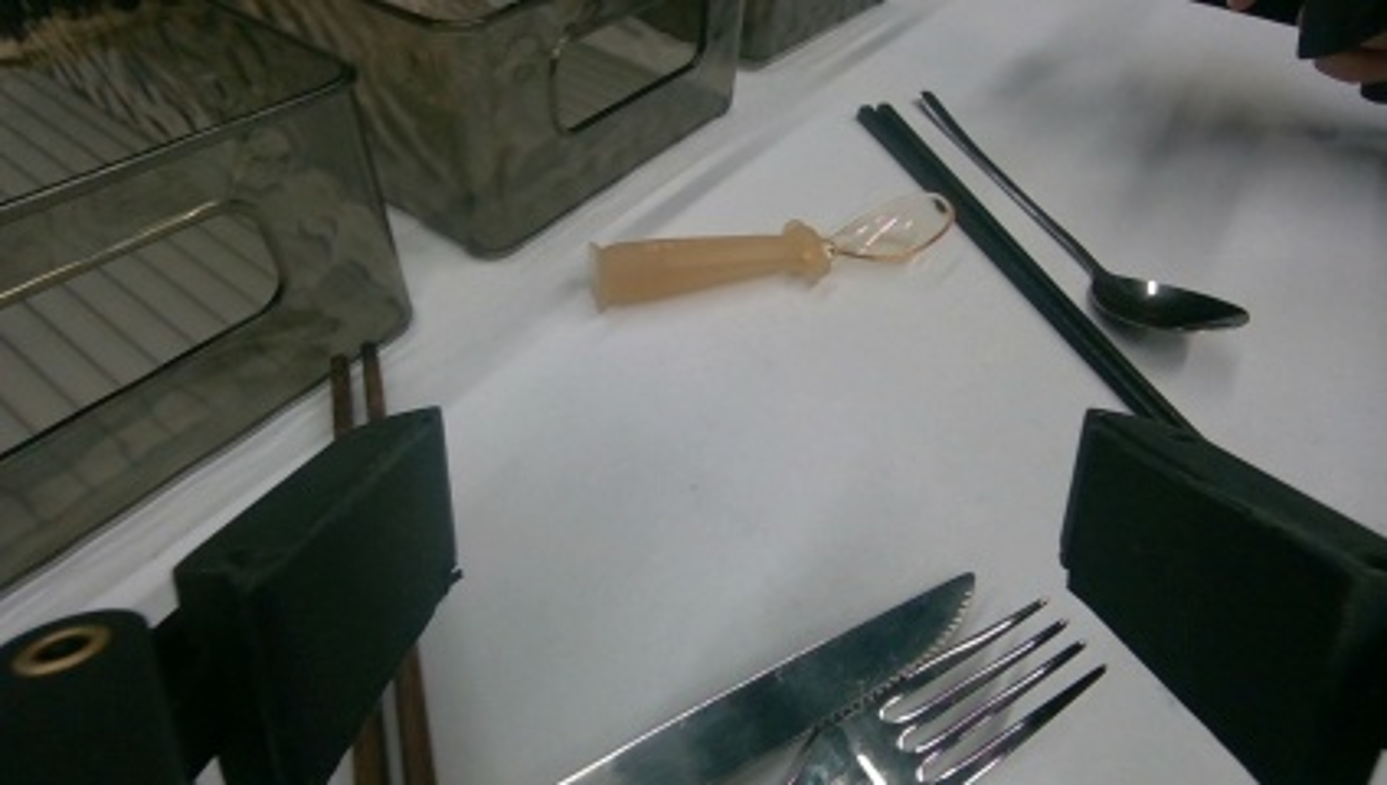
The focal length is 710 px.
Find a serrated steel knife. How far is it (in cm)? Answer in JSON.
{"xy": [786, 688], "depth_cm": 14.9}
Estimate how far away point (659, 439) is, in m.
0.194
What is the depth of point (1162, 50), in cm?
40.4
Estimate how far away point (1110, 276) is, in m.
0.254
